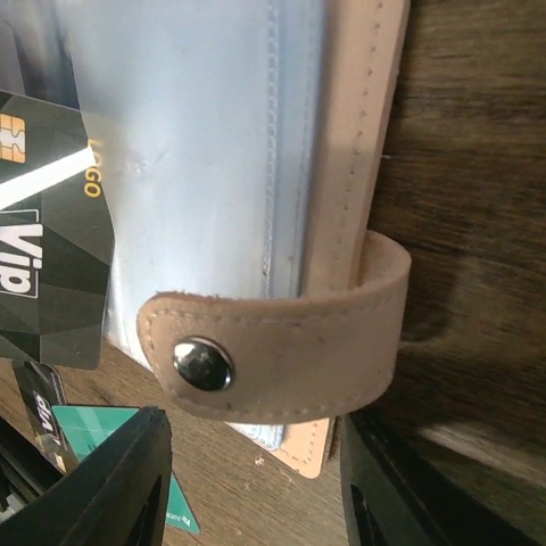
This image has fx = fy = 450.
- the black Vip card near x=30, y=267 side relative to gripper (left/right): left
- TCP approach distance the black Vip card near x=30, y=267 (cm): 4.1
